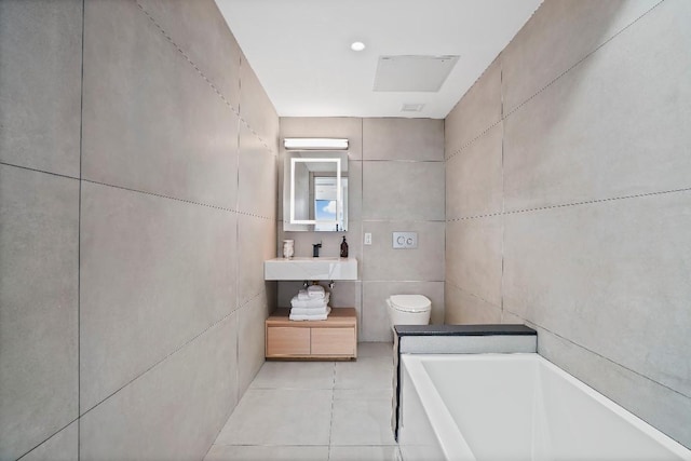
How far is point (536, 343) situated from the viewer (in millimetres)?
1783

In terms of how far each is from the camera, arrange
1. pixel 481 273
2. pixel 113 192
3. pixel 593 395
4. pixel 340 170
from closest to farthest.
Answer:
pixel 113 192 → pixel 593 395 → pixel 481 273 → pixel 340 170

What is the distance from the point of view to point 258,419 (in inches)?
84.5

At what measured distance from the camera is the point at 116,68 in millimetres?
1052

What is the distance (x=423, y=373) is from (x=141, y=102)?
5.31 feet

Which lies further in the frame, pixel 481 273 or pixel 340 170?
pixel 340 170

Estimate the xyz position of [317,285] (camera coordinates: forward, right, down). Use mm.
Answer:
(3307, -270, 541)

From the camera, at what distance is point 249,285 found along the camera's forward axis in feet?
8.37

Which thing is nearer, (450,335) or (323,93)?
(450,335)

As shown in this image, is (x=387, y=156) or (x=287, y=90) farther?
(x=387, y=156)

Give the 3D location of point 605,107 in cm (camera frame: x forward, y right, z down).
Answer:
(133, 102, -48)

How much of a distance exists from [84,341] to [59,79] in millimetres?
692

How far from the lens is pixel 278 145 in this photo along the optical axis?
11.5 feet

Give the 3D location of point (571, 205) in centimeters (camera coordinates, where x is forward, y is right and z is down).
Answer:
(152, 102, -11)

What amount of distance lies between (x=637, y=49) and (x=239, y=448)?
8.36 feet

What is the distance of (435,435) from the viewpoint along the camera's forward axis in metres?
1.09

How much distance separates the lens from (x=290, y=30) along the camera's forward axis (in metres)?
2.08

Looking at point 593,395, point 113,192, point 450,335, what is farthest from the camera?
point 450,335

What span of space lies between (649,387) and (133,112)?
77.6 inches

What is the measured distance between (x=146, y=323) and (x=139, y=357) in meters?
0.12

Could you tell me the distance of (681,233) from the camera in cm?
103

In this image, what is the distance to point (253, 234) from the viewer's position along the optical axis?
2635 mm

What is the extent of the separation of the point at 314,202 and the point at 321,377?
1.70 meters
